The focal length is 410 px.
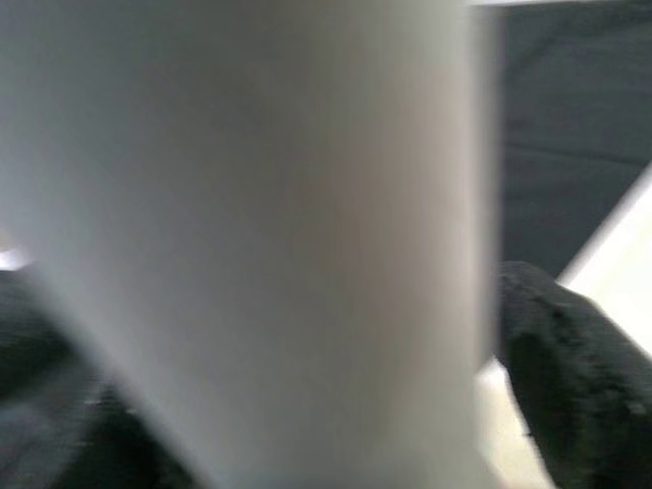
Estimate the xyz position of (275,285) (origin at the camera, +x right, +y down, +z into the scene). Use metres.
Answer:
(-0.006, 0.005, 0.047)

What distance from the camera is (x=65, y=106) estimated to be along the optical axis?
3.9cm

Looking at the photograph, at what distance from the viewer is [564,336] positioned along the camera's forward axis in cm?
6.4

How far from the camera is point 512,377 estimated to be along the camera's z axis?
0.251 feet

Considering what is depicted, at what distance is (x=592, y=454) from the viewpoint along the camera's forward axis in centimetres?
6.0

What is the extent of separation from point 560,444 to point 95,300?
72mm

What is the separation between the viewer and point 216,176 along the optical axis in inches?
1.63

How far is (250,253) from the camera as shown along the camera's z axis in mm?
45

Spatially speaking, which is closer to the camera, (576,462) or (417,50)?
(417,50)

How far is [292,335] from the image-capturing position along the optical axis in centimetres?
4.9

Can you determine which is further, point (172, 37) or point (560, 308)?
point (560, 308)

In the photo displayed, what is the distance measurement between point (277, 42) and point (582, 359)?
2.40 inches

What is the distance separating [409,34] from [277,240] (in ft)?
0.080

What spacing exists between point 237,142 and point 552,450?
6.9 cm

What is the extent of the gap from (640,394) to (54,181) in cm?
8.7

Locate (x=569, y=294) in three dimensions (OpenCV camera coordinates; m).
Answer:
(0.040, 0.008, 0.066)

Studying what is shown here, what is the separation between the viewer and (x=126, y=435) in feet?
0.199

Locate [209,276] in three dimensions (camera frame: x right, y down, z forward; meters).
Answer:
(-0.012, 0.004, 0.045)

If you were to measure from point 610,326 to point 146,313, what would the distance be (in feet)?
0.218

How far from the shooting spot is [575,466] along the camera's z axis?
6.3cm
